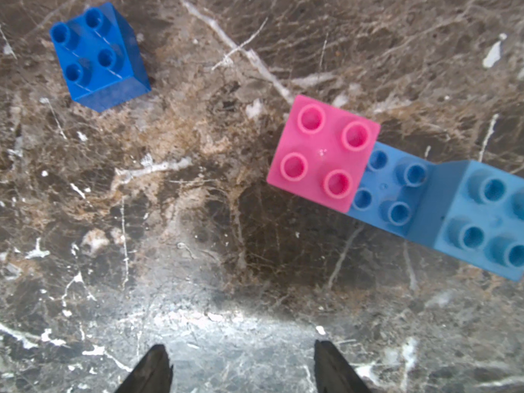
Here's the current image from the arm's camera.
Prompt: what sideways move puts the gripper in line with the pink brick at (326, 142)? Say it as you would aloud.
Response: right three centimetres

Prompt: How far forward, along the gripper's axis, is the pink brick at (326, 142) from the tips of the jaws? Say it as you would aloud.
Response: three centimetres

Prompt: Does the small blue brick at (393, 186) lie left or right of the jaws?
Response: right

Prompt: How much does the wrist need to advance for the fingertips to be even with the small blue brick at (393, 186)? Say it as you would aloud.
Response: four centimetres

